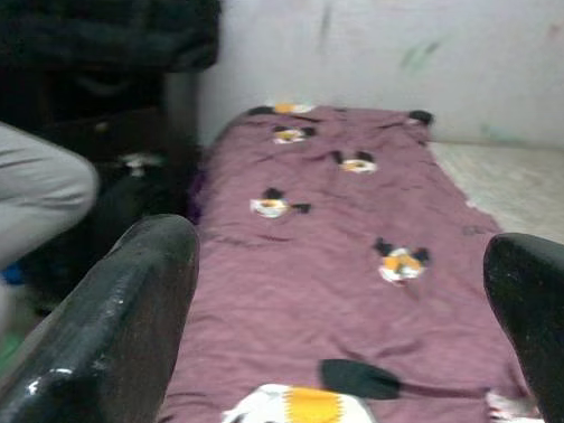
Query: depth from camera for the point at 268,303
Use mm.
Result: approx. 661 millimeters
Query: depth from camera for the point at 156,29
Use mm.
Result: approx. 980 millimeters
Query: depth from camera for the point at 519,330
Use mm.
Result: approx. 85 millimeters
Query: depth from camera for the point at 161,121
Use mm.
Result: approx. 1088 millimeters
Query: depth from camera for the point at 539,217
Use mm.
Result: approx. 992 millimeters
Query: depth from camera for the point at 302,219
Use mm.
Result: approx. 885 millimeters
